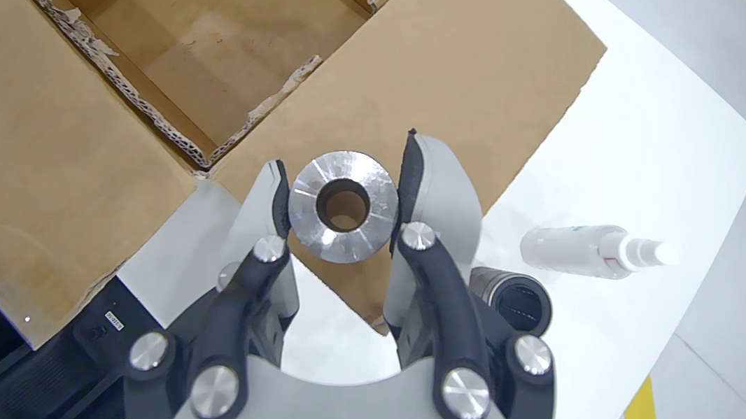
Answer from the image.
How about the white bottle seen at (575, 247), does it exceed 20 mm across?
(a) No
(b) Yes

(b) Yes

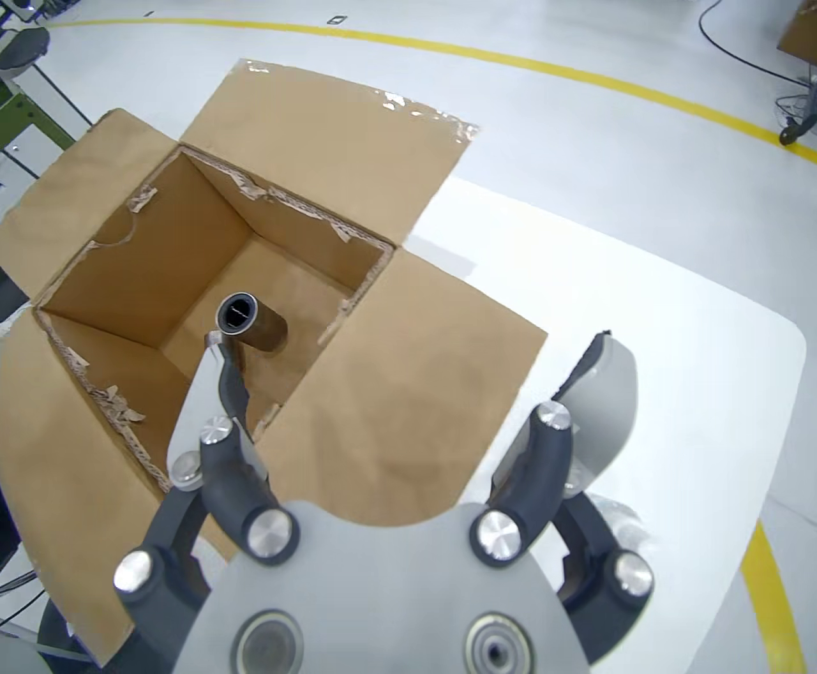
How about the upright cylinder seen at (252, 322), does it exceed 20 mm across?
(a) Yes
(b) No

(a) Yes

